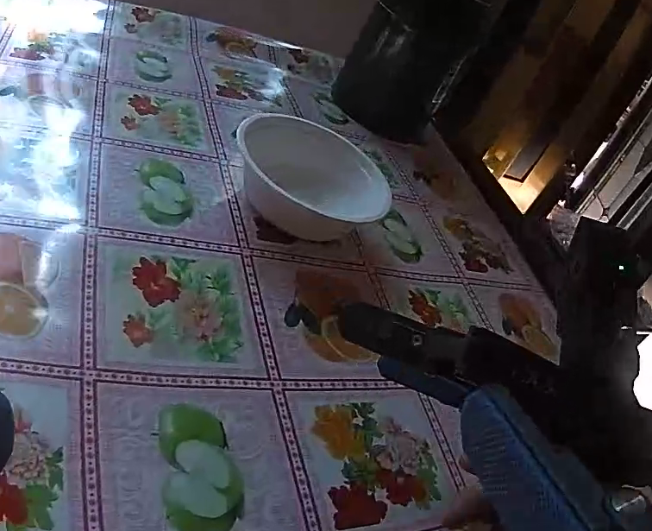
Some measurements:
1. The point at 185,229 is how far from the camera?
It's roughly 410 mm from the lens.
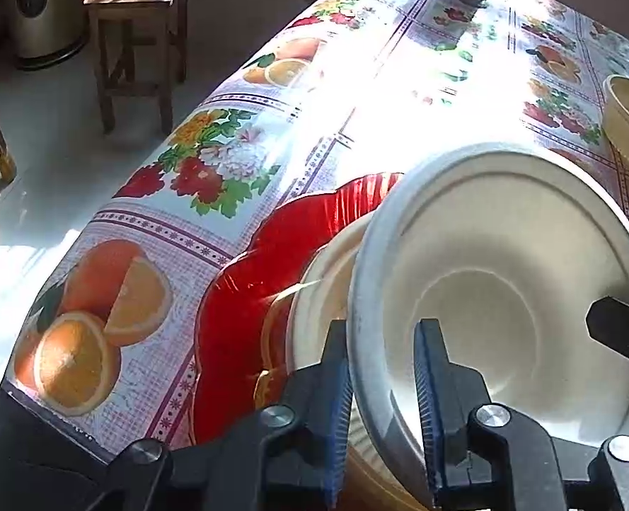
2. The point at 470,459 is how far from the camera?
It's roughly 71 mm from the lens.
